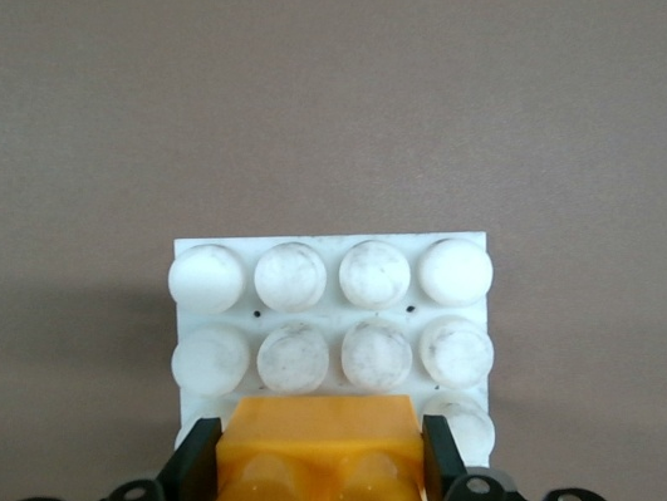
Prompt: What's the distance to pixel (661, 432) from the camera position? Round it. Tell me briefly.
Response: 0.21 metres, roughly.

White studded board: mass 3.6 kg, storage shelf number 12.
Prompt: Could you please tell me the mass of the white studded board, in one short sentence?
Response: The white studded board has a mass of 3.6 kg.

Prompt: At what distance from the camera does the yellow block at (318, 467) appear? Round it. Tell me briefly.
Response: Depth: 0.14 metres.

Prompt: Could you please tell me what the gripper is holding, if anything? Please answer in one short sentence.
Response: The gripper is holding an orange-yellow plastic block between its two black fingers.

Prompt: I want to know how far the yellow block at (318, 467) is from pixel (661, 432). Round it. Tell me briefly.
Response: roughly 0.17 metres

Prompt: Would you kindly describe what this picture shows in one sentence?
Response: A gripper with black fingers holds an orange-yellow plastic block in front of a white board with rows of round studs, against a plain brown surface.

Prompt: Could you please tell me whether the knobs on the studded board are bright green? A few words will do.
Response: No, they are white.

